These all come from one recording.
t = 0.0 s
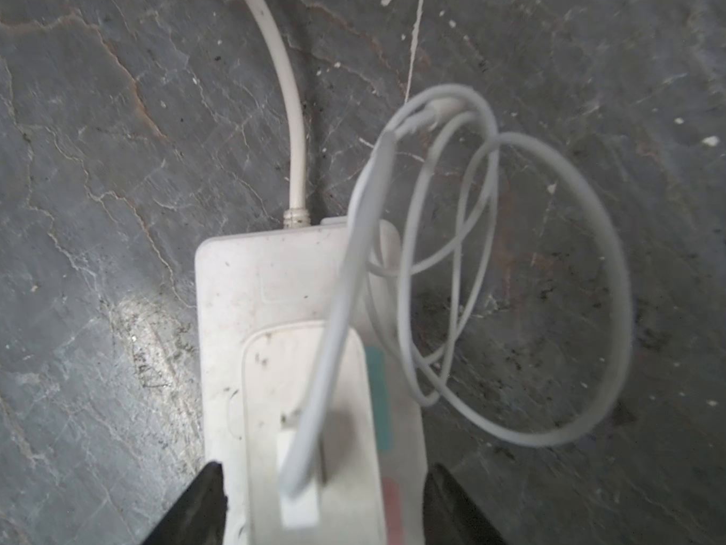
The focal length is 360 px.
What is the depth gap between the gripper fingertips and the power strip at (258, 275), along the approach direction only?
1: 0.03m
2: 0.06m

2

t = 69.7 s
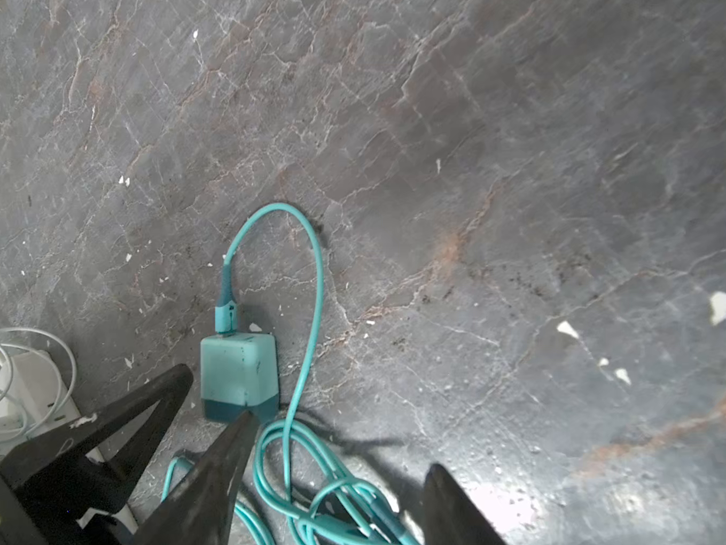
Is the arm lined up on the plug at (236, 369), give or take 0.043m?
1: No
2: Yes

1

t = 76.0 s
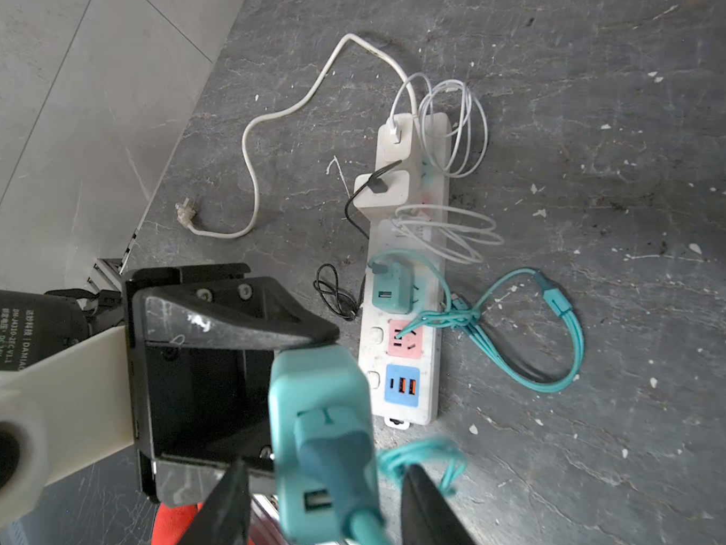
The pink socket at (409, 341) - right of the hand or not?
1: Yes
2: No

1

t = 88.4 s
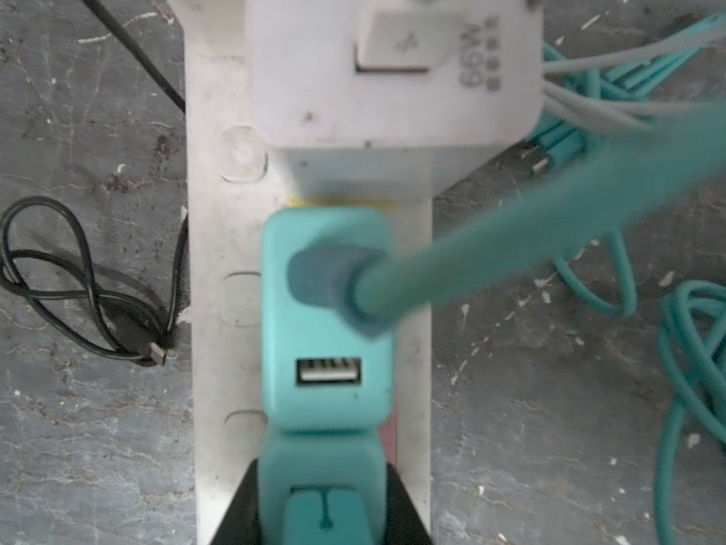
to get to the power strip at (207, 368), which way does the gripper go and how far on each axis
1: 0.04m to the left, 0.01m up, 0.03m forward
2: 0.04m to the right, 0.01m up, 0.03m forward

1

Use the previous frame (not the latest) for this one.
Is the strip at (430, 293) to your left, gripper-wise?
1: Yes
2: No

2

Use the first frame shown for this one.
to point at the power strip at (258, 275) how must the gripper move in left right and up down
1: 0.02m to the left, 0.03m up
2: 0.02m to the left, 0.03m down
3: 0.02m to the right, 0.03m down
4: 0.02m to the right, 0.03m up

1

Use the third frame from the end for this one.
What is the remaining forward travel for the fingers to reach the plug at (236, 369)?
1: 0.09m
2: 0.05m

1

